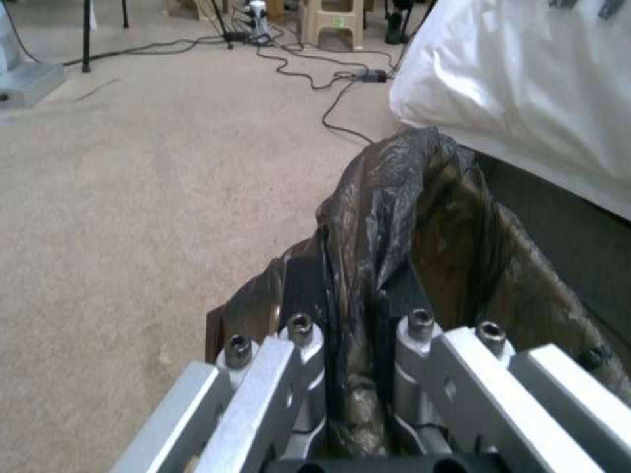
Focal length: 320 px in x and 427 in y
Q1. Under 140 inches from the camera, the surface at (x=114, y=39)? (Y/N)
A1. Y.

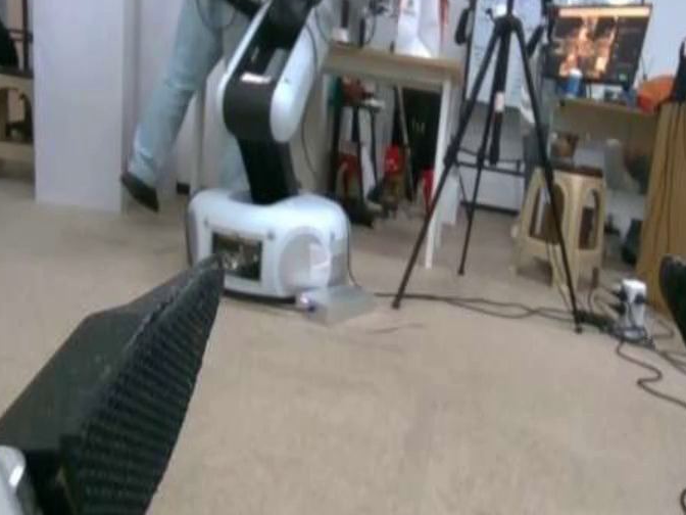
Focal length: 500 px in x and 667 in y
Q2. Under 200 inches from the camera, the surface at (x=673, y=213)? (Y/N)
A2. Y.

